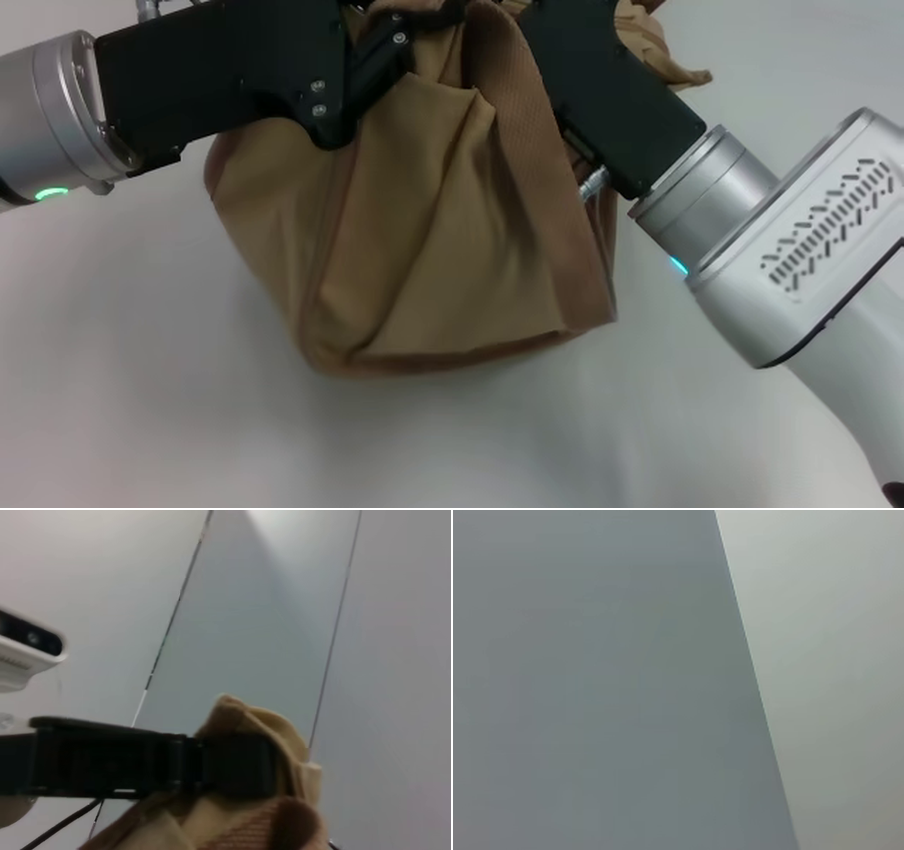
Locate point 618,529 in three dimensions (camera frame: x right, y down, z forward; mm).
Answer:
(-63, -159, 945)

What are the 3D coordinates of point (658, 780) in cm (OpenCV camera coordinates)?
(-2.1, 10.1, 91.1)

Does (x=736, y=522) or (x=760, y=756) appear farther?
(x=736, y=522)

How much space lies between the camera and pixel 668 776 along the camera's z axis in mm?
915

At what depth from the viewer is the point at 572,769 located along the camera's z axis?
889 millimetres

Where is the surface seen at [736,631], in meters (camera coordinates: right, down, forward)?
(0.060, -0.052, 0.963)

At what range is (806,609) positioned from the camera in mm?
2801

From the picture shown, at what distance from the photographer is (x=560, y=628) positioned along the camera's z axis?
2.987ft

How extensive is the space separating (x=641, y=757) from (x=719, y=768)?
82 mm

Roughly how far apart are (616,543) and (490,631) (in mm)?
166

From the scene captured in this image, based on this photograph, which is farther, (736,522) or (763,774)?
(736,522)

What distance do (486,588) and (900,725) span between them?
76.42 inches

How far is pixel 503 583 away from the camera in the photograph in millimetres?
902

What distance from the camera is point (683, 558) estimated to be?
3.147ft

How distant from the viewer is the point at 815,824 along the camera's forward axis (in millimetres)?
2703

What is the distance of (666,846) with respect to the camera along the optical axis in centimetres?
90.3

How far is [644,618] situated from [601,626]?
0.05 metres

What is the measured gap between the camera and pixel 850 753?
8.813 feet

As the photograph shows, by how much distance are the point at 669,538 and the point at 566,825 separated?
1.054ft

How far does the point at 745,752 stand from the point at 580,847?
7.81 inches

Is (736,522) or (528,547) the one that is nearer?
(528,547)
